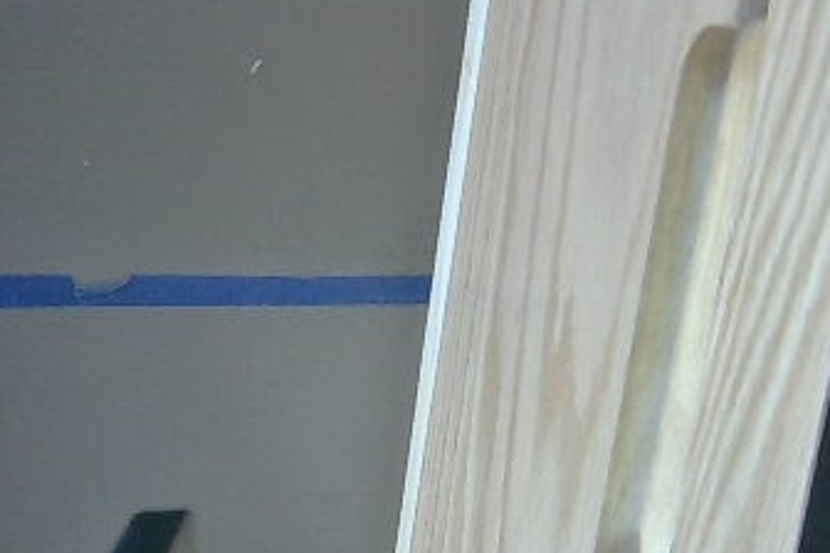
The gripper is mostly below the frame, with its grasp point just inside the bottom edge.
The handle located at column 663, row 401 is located 10 cm from the end effector's fingertips.
